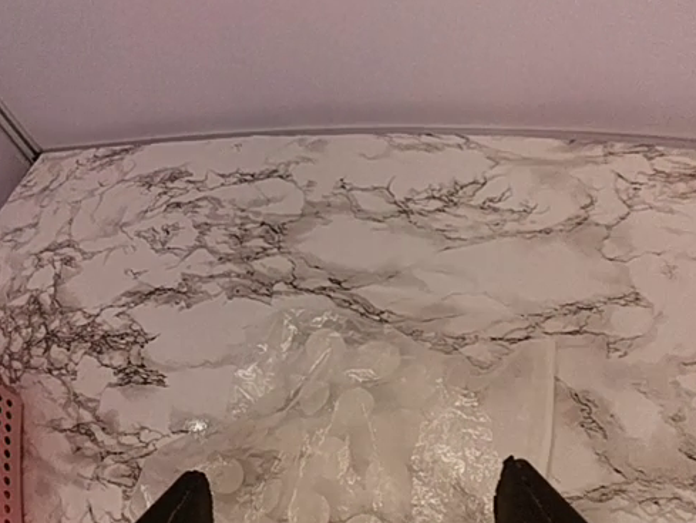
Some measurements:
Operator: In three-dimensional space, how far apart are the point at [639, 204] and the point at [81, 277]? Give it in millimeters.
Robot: 602 millimeters
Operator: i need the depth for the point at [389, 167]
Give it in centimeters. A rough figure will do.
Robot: 49 centimeters
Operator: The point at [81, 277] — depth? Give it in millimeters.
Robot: 532 millimeters
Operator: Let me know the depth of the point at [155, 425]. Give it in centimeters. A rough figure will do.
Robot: 39 centimeters
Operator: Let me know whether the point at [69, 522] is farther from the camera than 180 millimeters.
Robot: Yes
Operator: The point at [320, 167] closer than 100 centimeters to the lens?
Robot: Yes
